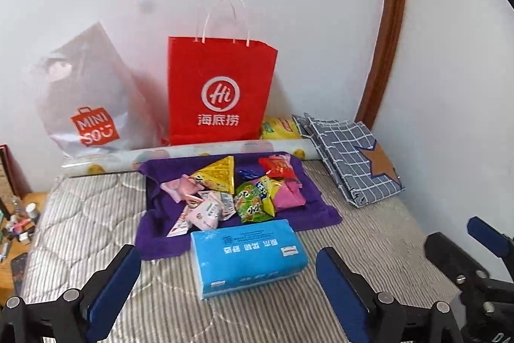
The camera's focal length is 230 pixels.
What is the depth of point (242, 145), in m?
0.533
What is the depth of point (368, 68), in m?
0.643
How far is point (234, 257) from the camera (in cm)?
29.5
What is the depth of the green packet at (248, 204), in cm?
40.2
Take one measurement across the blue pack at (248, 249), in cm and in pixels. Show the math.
Real size ≈ 9.1 cm
Opposite edges: (244, 224), (254, 286)
Size in pixels = √((254 − 244)² + (286 − 224)²) = 63 px
